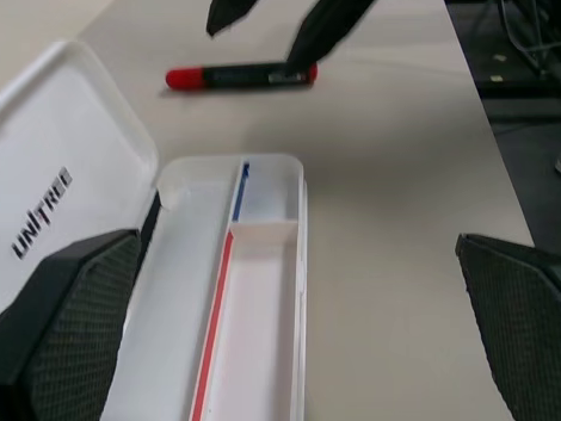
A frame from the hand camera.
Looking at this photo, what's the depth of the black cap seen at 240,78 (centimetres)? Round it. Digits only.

39

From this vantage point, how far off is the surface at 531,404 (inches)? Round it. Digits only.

3

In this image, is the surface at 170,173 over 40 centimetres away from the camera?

No

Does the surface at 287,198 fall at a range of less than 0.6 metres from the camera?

Yes

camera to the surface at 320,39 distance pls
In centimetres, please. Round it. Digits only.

23

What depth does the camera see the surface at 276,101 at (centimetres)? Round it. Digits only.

38

